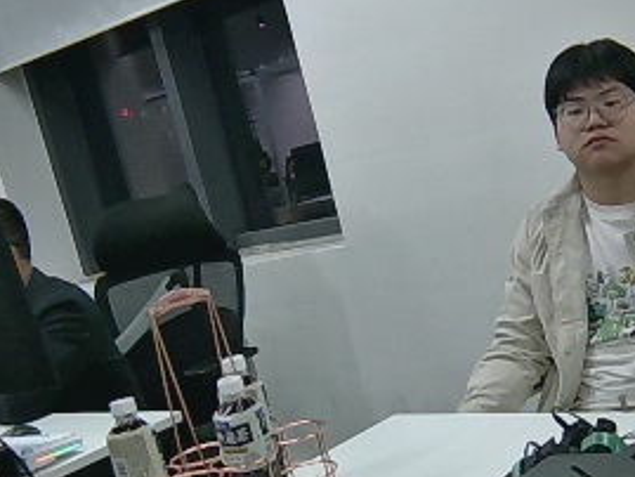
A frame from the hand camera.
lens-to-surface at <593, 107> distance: 6.6 feet.
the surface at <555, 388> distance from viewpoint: 6.8 feet.
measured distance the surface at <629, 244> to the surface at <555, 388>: 1.0 feet.
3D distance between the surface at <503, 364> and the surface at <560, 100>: 1.7 feet.
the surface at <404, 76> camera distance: 10.1 feet.
